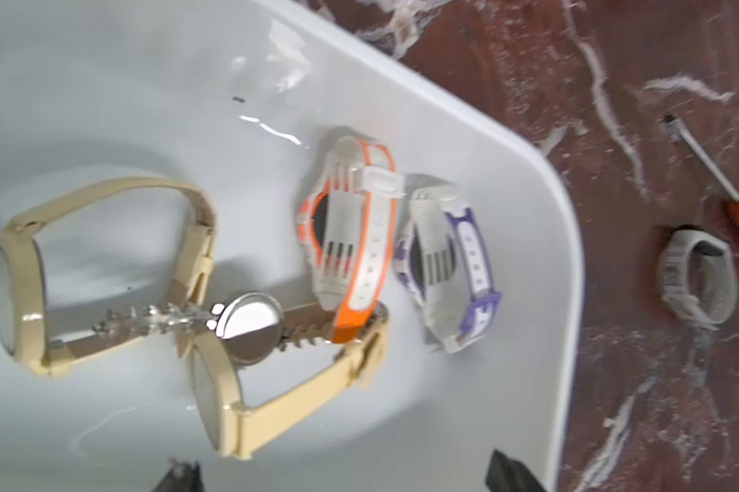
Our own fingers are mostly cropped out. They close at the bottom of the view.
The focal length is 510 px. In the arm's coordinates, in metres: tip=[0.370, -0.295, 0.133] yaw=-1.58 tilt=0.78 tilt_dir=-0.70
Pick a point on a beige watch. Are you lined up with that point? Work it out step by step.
Beige watch: pixel (225, 406)
Where the gripper would land if lowered vertically: (223, 394)
Gap right in the picture ≈ 0.000 m
Gap up in the picture ≈ -0.003 m
Picture right, in the arm's axes = (cos(yaw), sin(yaw)) = (cos(-1.58), sin(-1.58)) = (-0.009, -1.000)
Picture up, in the arm's axes = (-sin(yaw), cos(yaw)) = (1.000, -0.009)
Move = gap right × picture right + gap up × picture up = 0.000 × (-0.009, -1.000) + (-0.003) × (1.000, -0.009) = (-0.003, 0.000) m
Goal = tip + move = (0.370, -0.295) + (-0.003, 0.000) = (0.367, -0.295) m
Length of the move = √((-0.003)² + 0.000²) = 0.003 m
Lined up (within 0.02 m)? 0.003 < 0.02, so yes
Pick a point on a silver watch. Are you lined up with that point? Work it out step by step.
Silver watch: pixel (245, 330)
Where the gripper would land if lowered vertically: (223, 394)
Gap right in the picture ≈ 0.016 m
Gap up in the picture ≈ 0.013 m
Picture right, in the arm's axes = (cos(yaw), sin(yaw)) = (cos(-1.58), sin(-1.58)) = (-0.009, -1.000)
Picture up, in the arm's axes = (-sin(yaw), cos(yaw)) = (1.000, -0.009)
Move = gap right × picture right + gap up × picture up = 0.016 × (-0.009, -1.000) + 0.013 × (1.000, -0.009) = (0.013, -0.016) m
Goal = tip + move = (0.370, -0.295) + (0.013, -0.016) = (0.383, -0.311) m
Length of the move = √(0.013² + (-0.016)²) = 0.021 m
Lined up (within 0.02 m)? 0.021 ≥ 0.02, so no
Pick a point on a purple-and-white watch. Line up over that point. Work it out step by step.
Purple-and-white watch: pixel (449, 268)
Where the gripper would land if lowered vertically: (223, 394)
Gap right in the picture ≈ 0.100 m
Gap up in the picture ≈ 0.033 m
Picture right, in the arm's axes = (cos(yaw), sin(yaw)) = (cos(-1.58), sin(-1.58)) = (-0.009, -1.000)
Picture up, in the arm's axes = (-sin(yaw), cos(yaw)) = (1.000, -0.009)
Move = gap right × picture right + gap up × picture up = 0.100 × (-0.009, -1.000) + 0.033 × (1.000, -0.009) = (0.032, -0.100) m
Goal = tip + move = (0.370, -0.295) + (0.032, -0.100) = (0.402, -0.395) m
Length of the move = √(0.032² + (-0.100)²) = 0.105 m
Lined up before moving (within 0.02 m)? 0.105 ≥ 0.02, so no
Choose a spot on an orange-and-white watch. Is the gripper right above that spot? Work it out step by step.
Orange-and-white watch: pixel (349, 223)
Where the gripper would land if lowered vertically: (223, 394)
Gap right in the picture ≈ 0.051 m
Gap up in the picture ≈ 0.049 m
Picture right, in the arm's axes = (cos(yaw), sin(yaw)) = (cos(-1.58), sin(-1.58)) = (-0.009, -1.000)
Picture up, in the arm's axes = (-sin(yaw), cos(yaw)) = (1.000, -0.009)
Move = gap right × picture right + gap up × picture up = 0.051 × (-0.009, -1.000) + 0.049 × (1.000, -0.009) = (0.049, -0.051) m
Goal = tip + move = (0.370, -0.295) + (0.049, -0.051) = (0.419, -0.346) m
Length of the move = √(0.049² + (-0.051)²) = 0.071 m
Lined up (within 0.02 m)? 0.071 ≥ 0.02, so no
